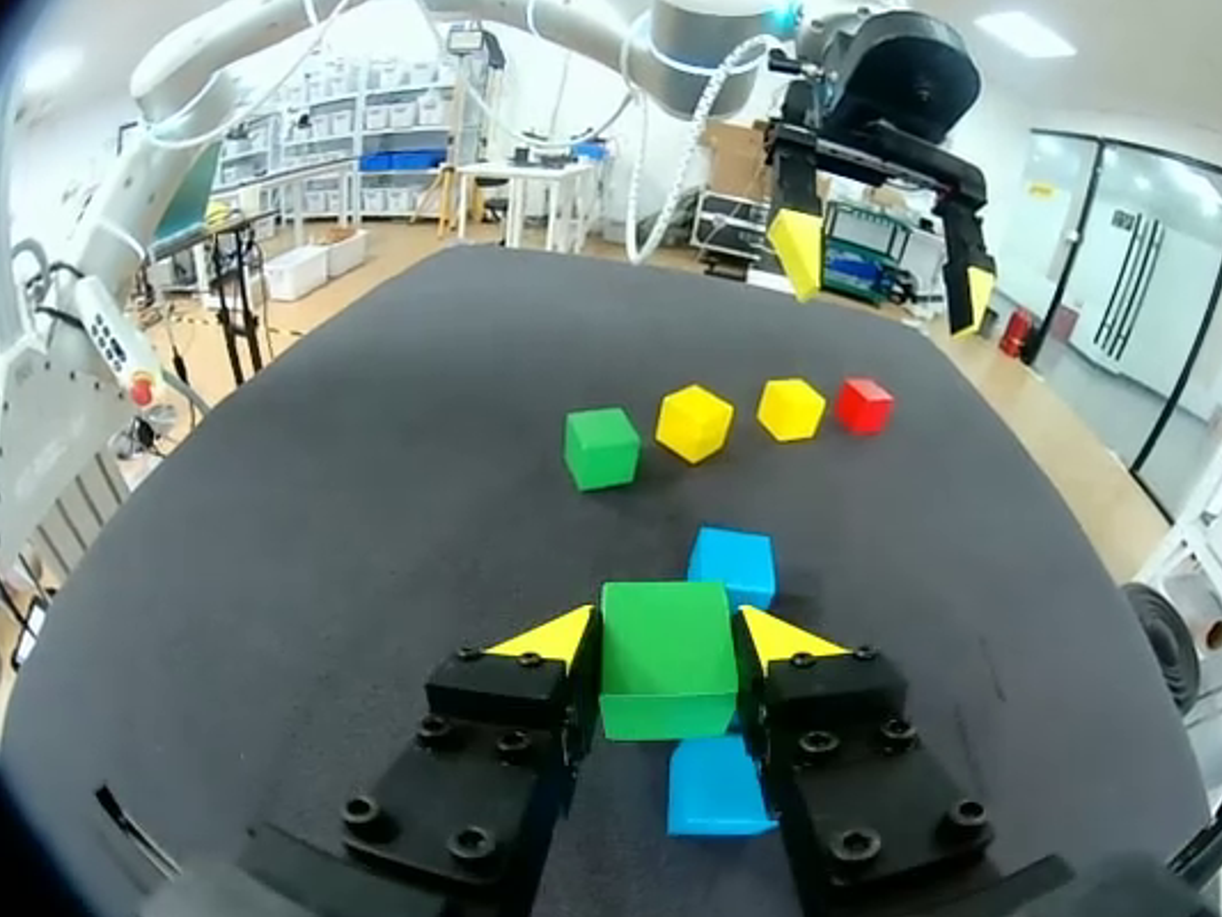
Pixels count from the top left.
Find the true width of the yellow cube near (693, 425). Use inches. 1.7 in
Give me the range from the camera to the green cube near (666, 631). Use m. 0.098 m
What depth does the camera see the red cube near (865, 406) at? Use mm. 339 mm
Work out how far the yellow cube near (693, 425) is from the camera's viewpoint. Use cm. 27.5 cm
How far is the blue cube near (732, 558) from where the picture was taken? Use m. 0.189 m
